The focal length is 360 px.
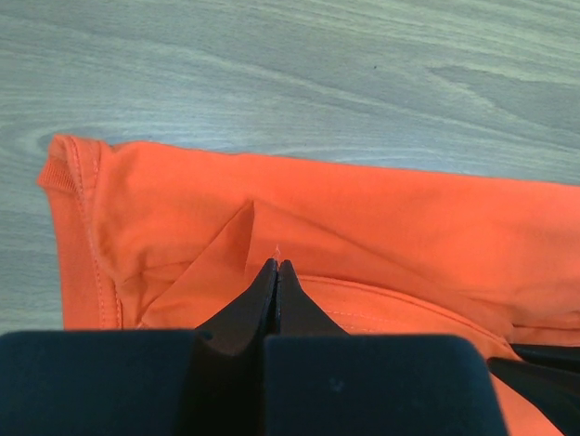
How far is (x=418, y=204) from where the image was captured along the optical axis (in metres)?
0.226

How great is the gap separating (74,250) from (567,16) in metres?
0.345

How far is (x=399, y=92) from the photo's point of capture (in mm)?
226

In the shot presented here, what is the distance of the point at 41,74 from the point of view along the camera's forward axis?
0.189 metres

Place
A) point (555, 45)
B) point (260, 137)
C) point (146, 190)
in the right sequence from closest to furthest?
1. point (146, 190)
2. point (260, 137)
3. point (555, 45)

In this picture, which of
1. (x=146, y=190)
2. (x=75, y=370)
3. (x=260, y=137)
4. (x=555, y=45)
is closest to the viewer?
(x=75, y=370)

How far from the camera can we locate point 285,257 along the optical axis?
20.3 centimetres

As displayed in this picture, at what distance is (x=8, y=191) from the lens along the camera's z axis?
0.618ft

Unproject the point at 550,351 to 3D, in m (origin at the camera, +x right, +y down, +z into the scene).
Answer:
(0.133, 0.068, 0.181)

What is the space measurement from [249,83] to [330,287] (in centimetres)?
12.5

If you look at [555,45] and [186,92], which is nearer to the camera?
[186,92]

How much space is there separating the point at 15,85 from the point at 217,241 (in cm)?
13.0

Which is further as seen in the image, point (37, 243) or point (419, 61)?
point (419, 61)

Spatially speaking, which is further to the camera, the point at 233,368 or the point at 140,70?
the point at 140,70

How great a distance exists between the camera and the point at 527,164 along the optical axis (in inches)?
9.63

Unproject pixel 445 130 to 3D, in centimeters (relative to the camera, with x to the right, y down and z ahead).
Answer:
(10.0, -5.6, 23.2)

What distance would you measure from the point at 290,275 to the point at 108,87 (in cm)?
15.0

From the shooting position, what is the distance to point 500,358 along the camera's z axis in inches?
7.76

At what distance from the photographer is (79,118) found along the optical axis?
0.193 meters

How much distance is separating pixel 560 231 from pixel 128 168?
277 millimetres

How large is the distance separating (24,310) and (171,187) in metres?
0.102

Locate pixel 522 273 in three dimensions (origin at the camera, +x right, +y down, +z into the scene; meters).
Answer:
(0.157, 0.038, 0.240)

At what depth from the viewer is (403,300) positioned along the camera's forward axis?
0.214m
